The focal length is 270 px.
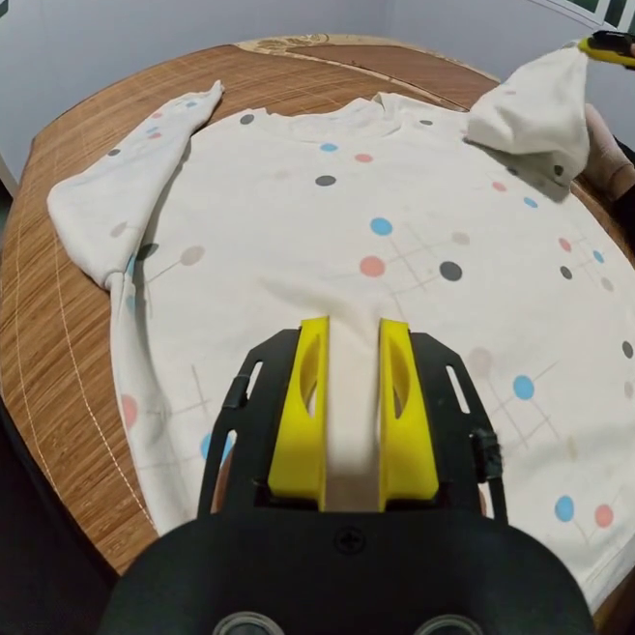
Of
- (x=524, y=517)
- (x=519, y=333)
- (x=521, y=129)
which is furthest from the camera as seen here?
(x=521, y=129)

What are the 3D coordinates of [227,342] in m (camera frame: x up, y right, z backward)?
(-0.017, -0.064, -0.188)

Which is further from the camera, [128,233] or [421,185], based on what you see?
[421,185]

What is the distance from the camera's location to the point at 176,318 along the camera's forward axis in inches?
7.71

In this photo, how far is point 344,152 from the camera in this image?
0.31 m

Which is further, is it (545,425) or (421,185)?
(421,185)

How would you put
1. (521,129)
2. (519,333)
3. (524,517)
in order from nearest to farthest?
1. (524,517)
2. (519,333)
3. (521,129)

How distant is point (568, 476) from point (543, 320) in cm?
14.1

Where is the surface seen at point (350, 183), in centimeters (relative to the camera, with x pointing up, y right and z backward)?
(14.6, 3.3, -27.6)

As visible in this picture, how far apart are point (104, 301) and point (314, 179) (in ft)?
0.80

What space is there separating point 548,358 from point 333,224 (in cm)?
22.8

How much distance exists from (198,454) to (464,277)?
0.813 feet

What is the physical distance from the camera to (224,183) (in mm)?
273

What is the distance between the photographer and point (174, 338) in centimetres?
18.8

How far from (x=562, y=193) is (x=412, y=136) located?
0.26m

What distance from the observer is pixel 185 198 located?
0.854 feet

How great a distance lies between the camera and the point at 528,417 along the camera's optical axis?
15.7cm

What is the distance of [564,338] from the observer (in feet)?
0.61

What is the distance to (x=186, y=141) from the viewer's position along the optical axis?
12.29 inches

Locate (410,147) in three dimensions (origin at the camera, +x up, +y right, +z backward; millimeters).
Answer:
(235, 120, -320)

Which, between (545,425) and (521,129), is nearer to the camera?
(545,425)

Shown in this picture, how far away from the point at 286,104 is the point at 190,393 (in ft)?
1.55

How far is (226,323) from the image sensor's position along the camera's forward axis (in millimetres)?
195
